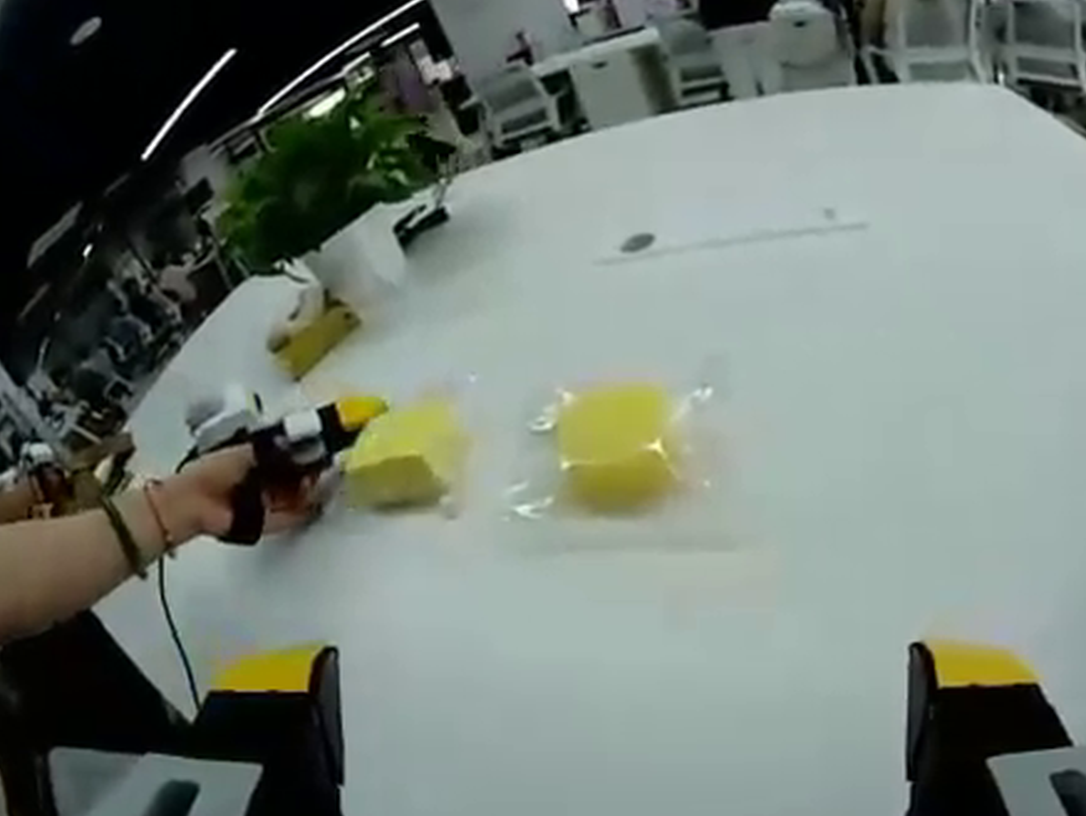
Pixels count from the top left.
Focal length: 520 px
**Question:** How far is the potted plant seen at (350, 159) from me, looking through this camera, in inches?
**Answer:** The depth is 23.7 in.

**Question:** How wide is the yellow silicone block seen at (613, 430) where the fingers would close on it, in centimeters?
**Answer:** It measures about 7.1 cm.

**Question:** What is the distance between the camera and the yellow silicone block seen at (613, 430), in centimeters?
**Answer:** 32.4 cm.

